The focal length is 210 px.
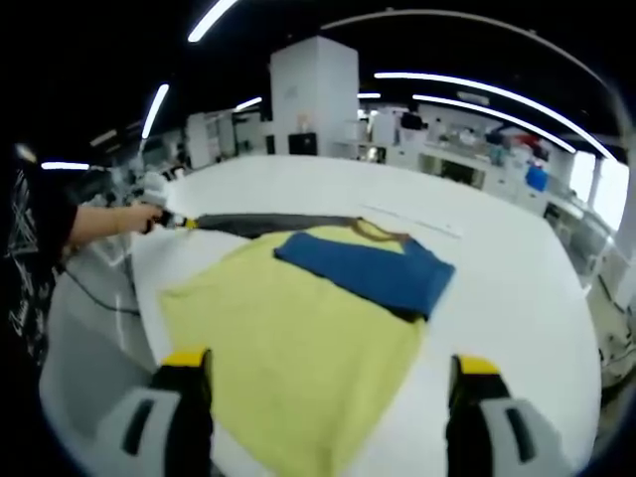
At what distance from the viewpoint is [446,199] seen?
560 millimetres

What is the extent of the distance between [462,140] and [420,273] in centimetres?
397.7

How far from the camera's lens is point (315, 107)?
91.79 inches

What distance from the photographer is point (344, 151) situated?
2.766 metres

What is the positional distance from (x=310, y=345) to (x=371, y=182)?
2.071 feet

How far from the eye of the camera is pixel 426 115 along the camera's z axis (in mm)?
4078

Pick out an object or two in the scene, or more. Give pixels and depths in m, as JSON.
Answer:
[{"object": "white counter", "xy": [497, 289], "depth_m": 0.254}, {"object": "yellow garment", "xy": [299, 348], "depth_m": 0.219}, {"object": "blue sleeve", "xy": [369, 268], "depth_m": 0.321}]

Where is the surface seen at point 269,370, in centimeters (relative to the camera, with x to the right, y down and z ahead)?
(-6.0, 12.3, 19.6)

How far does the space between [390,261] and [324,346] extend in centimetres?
18.0

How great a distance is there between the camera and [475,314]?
0.227m

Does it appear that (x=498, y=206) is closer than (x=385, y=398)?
No

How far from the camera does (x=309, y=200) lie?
580mm

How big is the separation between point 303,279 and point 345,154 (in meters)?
2.907

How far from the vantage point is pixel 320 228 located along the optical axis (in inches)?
17.19

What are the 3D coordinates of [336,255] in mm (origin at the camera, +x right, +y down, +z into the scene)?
(18, 1, 352)

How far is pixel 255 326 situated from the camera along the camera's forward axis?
245 millimetres

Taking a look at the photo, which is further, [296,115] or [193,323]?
[296,115]

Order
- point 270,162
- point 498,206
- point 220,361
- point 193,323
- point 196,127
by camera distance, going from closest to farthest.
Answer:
point 220,361 < point 193,323 < point 498,206 < point 270,162 < point 196,127
